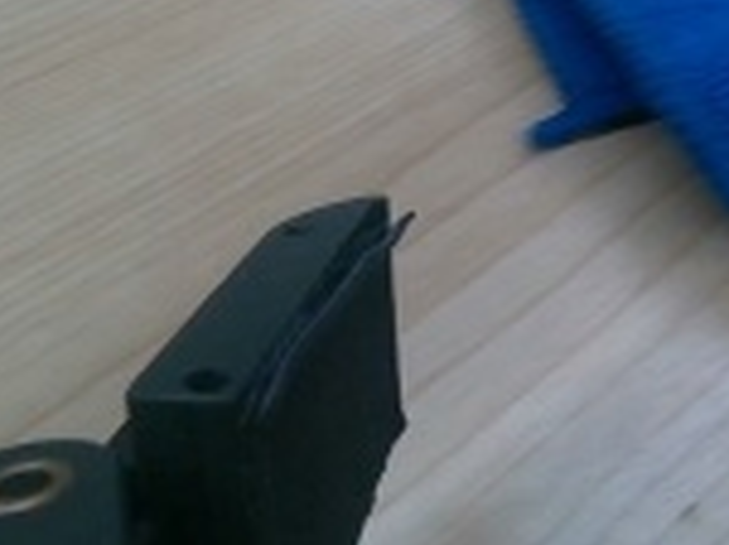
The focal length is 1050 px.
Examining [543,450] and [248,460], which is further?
[543,450]

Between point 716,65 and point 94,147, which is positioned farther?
point 94,147

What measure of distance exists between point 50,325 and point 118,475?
0.091 meters

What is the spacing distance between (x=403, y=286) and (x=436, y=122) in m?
0.030

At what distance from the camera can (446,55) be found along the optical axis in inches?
6.79

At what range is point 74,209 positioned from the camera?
0.169 m

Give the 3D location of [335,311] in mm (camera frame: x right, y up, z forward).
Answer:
(-2, -3, 84)

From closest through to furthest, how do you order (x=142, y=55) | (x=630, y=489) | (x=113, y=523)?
1. (x=113, y=523)
2. (x=630, y=489)
3. (x=142, y=55)

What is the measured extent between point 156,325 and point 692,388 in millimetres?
74

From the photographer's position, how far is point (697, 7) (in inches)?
5.84

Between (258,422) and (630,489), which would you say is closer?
(258,422)

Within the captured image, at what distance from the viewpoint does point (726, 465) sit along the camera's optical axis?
5.11 inches

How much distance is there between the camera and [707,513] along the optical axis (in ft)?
0.418

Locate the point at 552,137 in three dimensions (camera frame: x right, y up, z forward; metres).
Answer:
(0.029, 0.021, 0.160)

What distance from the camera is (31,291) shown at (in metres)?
0.163

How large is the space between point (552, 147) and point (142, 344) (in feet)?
0.214

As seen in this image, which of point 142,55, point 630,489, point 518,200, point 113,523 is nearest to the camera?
point 113,523

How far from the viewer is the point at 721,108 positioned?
0.140 meters

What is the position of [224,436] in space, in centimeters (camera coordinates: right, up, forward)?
(-0.8, -1.0, 7.2)

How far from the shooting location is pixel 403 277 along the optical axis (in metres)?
0.153

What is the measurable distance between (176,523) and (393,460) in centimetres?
6.7

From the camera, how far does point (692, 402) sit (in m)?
0.135

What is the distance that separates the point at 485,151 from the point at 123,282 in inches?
2.18
